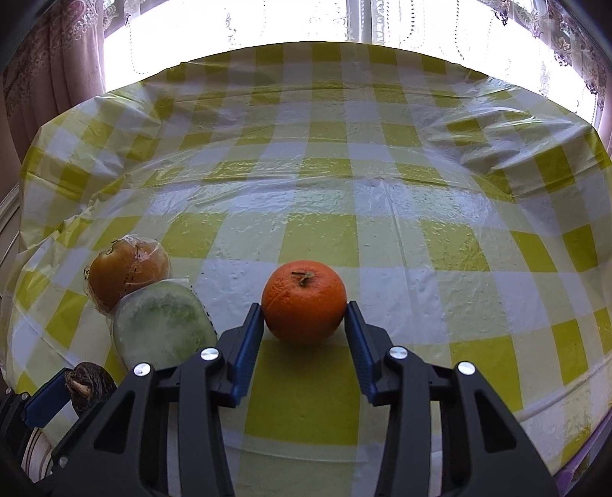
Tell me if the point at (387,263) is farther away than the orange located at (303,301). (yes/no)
Yes.
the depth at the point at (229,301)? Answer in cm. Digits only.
14.5
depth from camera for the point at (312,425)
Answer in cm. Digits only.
9.3
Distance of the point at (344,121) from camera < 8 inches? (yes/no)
No.
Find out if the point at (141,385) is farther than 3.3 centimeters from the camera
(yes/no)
Yes.
